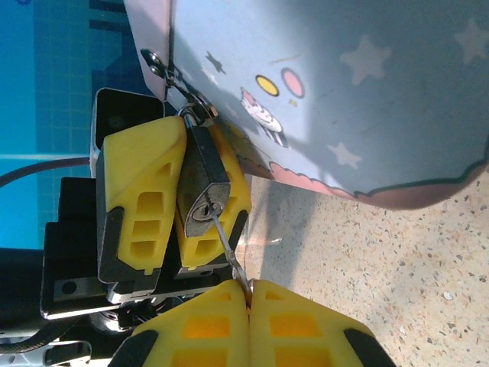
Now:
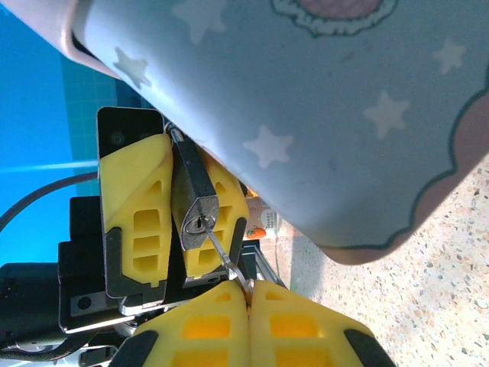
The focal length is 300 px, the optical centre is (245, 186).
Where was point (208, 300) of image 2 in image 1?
moved
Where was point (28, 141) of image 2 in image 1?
out of view
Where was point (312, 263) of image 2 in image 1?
[284, 268]
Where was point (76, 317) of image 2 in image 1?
[58, 302]
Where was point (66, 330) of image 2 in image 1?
[47, 315]
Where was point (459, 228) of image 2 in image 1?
[431, 229]
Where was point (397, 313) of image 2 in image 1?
[368, 311]
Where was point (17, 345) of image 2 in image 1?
out of view
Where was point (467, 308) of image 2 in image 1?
[435, 301]
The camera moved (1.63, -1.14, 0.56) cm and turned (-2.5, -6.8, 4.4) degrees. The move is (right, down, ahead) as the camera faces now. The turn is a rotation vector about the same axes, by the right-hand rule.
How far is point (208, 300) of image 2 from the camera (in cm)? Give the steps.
Match in image 1: it moved, so can't triangulate
Estimated depth ≈ 7.8 cm
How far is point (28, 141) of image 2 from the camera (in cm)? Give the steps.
Match in image 1: out of view, so can't triangulate
Estimated depth ≈ 65.4 cm
